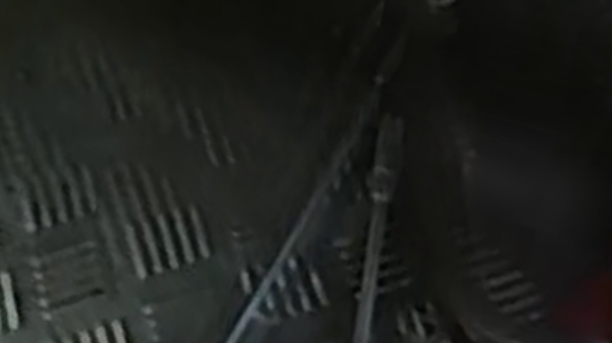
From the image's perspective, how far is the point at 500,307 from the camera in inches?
25.24

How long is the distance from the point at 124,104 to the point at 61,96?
0.130 ft

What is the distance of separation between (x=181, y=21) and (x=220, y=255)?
0.519ft

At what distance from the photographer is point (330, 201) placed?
69.8 cm

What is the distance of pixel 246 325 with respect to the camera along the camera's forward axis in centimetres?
66.9

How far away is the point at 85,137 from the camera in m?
0.76

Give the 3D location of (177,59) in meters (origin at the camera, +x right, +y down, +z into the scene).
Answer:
(-0.070, -0.061, 0.779)

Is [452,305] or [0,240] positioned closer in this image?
[452,305]

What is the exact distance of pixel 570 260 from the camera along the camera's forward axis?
0.65m

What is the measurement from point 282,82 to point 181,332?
0.489 ft

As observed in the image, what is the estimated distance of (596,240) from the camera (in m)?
0.66

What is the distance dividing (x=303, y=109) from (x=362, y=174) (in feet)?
0.17

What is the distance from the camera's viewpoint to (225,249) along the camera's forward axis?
0.70 m

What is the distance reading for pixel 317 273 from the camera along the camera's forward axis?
68.0 centimetres

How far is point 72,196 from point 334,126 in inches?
5.54

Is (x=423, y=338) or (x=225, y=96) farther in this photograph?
(x=225, y=96)

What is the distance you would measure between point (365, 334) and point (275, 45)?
0.18 m

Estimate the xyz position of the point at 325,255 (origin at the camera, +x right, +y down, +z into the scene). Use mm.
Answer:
(9, 41, 683)

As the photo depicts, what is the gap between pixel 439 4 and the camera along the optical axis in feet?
2.05

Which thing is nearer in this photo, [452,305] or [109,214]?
[452,305]

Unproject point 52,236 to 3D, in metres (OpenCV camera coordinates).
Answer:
(-0.128, 0.033, 0.723)
